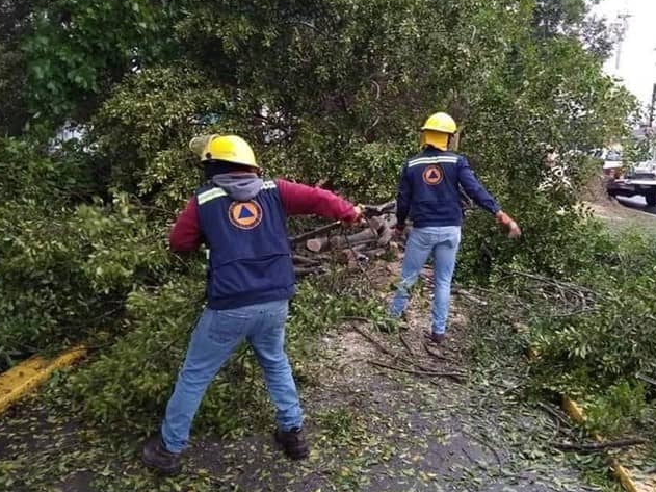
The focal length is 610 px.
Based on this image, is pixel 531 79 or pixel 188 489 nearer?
pixel 188 489

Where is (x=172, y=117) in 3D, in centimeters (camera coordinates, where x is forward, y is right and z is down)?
(607, -153, -127)

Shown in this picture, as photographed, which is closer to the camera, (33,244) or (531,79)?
(33,244)

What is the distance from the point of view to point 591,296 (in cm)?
517

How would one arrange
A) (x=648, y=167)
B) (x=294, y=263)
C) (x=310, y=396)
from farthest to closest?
1. (x=648, y=167)
2. (x=294, y=263)
3. (x=310, y=396)

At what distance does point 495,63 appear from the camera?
6990mm

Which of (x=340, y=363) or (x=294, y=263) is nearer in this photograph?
(x=340, y=363)

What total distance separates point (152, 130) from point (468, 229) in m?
3.50

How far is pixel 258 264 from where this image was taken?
2.89 metres

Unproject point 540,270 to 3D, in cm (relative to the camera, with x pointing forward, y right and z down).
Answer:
(659, 230, 27)

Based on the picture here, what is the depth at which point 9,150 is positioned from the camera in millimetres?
5617

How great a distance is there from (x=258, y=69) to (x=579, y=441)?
16.0 feet

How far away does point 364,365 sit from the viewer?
444cm

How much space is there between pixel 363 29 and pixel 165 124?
228 cm

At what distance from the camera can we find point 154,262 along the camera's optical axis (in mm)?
4256

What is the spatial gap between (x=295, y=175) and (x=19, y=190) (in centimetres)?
262

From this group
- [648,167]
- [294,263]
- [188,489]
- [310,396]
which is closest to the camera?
[188,489]

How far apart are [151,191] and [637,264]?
5.15 m

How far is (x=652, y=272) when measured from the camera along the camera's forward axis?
5.74m

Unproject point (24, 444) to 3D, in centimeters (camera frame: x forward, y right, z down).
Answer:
(342, -167, 109)

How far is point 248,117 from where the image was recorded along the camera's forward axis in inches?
261

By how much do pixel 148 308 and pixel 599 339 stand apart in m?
2.95

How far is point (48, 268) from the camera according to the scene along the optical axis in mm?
4319
